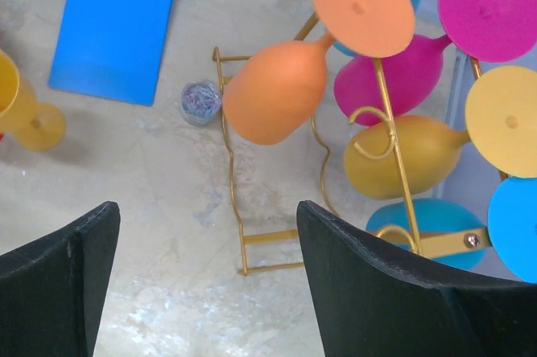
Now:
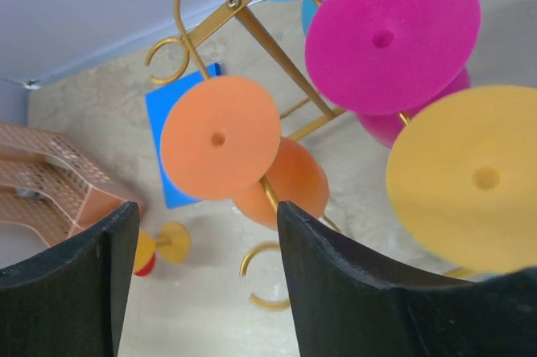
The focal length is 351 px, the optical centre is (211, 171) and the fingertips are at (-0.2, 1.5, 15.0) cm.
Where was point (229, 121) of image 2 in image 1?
[371, 0]
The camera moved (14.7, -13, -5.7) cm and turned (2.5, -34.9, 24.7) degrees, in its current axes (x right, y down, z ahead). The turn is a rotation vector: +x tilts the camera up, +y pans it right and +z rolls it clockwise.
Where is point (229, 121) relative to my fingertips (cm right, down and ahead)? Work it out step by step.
In image 1: (371, 0)
Lens distortion: small
Without the rotation = (371, 0) rotated by (-2.5, 34.9, -24.7) degrees = (594, -212)
Parallax in x = 594 - 229 = 365 px
Pixels from centre = 594 - 211 = 383 px
Depth = (focal length * move right - pixels from centre * move ahead) / parallax = (351 * 14.7 - 383 * (-5.7)) / 365 = (5159.7 - (-2183.1)) / 365 = 7342.8 / 365 = 20.1 cm
Right of the camera = (x - centre x) * depth / focal length = (229 - 211) * 20.1 / 351 = 1.0 cm
Down from the camera = (y - centre y) * depth / focal length = (121 - 171) * 20.1 / 351 = -2.9 cm
Offset = (right, down, depth) - fingertips = (1.0, -2.9, 20.1) - (-0.2, 1.5, 15.0) = (1.2, -4.4, 5.1) cm
Between the fingers? no
